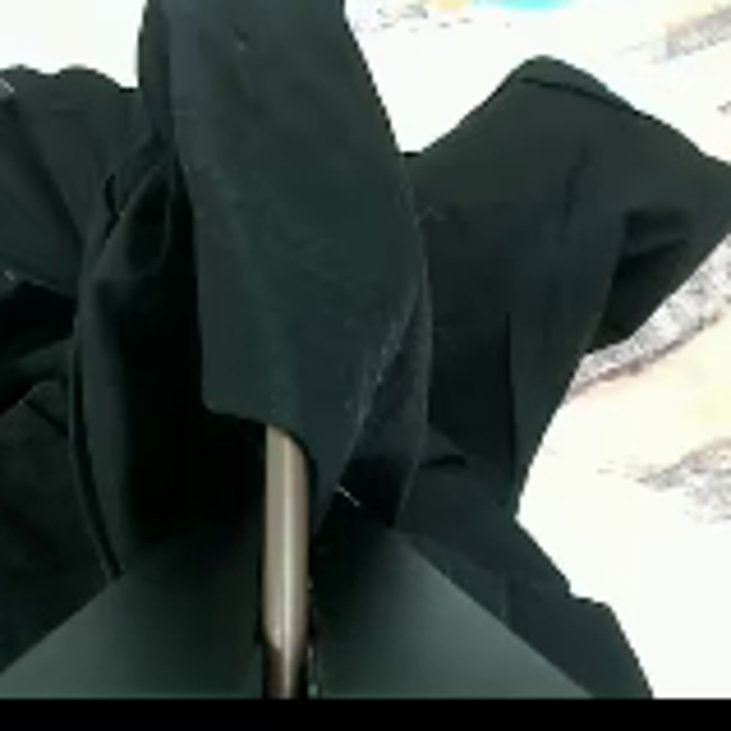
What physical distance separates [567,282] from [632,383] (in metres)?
0.074

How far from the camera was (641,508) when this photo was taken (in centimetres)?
49.4

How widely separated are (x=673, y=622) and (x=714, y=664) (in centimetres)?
2.3

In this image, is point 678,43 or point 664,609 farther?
point 678,43

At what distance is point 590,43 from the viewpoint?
74.7 centimetres

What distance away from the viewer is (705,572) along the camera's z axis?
46.9 centimetres

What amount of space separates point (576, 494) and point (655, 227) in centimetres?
13.5

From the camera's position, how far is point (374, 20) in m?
0.809

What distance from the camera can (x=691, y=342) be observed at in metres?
0.551

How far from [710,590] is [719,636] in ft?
0.070

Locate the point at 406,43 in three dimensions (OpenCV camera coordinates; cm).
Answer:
(3.0, -23.6, 77.9)

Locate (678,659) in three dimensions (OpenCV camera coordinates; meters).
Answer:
(0.127, 0.121, 0.444)

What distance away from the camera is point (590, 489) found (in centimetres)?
50.4

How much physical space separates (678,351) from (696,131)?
18.7 centimetres

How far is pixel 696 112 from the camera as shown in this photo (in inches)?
26.75

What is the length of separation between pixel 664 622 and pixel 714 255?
0.226 meters

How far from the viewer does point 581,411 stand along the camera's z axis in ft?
1.758

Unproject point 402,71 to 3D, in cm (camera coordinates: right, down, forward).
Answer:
(2.6, -21.0, 75.7)

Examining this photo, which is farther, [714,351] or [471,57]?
[471,57]

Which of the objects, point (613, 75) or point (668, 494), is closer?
point (668, 494)

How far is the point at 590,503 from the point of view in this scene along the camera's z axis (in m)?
0.499
